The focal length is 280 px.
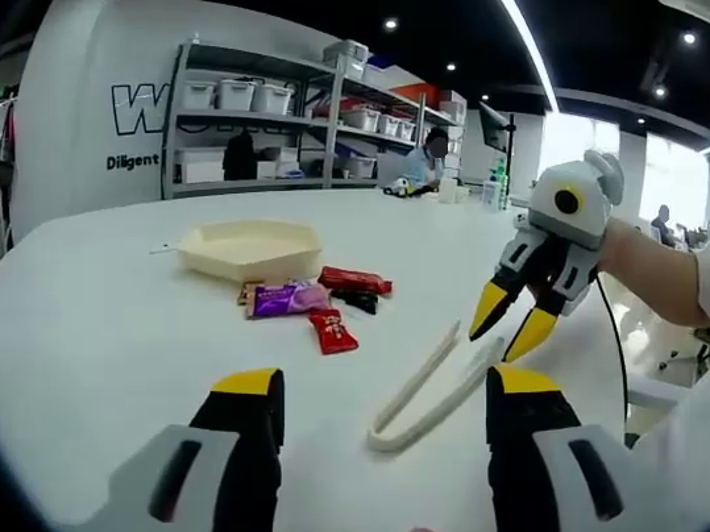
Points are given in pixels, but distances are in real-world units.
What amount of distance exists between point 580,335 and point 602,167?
183mm

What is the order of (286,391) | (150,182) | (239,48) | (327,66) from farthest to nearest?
(327,66), (150,182), (239,48), (286,391)

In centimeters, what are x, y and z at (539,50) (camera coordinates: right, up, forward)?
(202.1, 242.9, 189.4)

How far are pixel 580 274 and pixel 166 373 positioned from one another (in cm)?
33.1

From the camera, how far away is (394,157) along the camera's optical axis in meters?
2.509

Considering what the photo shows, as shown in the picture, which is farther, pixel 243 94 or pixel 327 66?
pixel 327 66

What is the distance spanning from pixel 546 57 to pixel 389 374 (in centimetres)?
449.3

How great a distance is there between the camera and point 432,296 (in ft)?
1.032

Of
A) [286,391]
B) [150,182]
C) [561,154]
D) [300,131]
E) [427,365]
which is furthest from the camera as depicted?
[561,154]

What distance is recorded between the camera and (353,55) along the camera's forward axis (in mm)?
2227

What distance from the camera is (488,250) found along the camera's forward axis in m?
0.513

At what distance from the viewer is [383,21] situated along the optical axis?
241.5 centimetres

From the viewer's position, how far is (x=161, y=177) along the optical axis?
1982mm

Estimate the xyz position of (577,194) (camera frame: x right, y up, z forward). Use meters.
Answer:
(0.173, 0.054, 0.161)

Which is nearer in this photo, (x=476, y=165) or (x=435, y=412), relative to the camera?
(x=435, y=412)

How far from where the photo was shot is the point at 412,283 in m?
0.345

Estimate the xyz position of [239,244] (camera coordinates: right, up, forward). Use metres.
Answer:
(-0.183, 0.032, 0.412)

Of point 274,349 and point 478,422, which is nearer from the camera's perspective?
point 478,422

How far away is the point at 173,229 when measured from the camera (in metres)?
0.484

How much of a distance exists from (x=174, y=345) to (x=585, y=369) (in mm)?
356

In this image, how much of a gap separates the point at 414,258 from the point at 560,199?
0.276m

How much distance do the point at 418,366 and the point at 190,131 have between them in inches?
108.67

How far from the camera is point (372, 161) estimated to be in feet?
10.122
